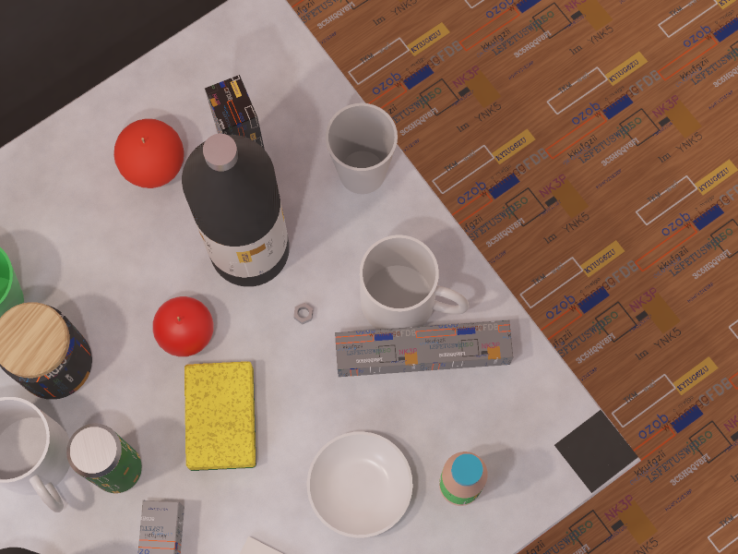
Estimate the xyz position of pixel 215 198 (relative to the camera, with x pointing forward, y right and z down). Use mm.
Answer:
(1319, -141, -72)

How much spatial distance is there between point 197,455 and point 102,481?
11.6cm

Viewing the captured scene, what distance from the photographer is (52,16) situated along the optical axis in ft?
5.741

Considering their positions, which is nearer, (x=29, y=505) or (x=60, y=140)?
(x=29, y=505)

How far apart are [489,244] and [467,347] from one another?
2.600 ft

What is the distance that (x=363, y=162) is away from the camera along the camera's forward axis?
1.598 m

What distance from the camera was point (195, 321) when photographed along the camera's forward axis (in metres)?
1.497

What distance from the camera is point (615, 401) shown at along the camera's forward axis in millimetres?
2218

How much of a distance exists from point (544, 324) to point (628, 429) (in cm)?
20.7

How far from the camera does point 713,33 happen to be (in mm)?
2378

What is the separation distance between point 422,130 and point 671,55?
1.411ft

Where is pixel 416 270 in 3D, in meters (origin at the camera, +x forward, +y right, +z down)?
(1.560, 0.052, -0.008)

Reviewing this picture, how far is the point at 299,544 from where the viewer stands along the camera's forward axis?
1.492 meters

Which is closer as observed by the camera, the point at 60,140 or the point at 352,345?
the point at 352,345

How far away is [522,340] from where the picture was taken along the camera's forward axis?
5.078 ft

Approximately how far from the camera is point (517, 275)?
7.451ft
